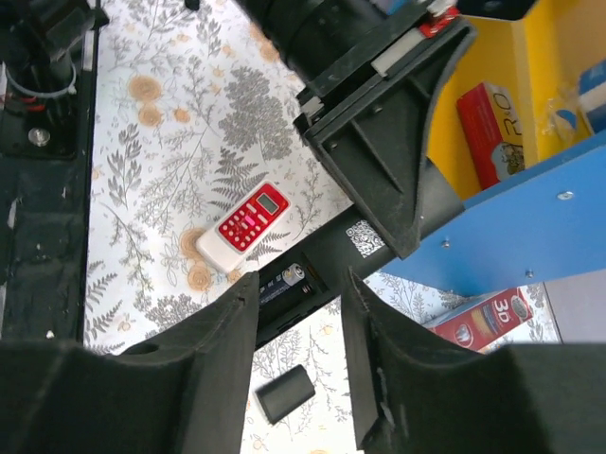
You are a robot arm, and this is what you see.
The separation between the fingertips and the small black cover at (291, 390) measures 31.6 centimetres.
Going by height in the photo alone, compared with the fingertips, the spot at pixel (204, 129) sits higher.
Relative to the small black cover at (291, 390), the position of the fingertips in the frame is higher.
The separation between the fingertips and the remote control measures 29.7 centimetres.
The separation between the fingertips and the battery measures 6.2 centimetres.
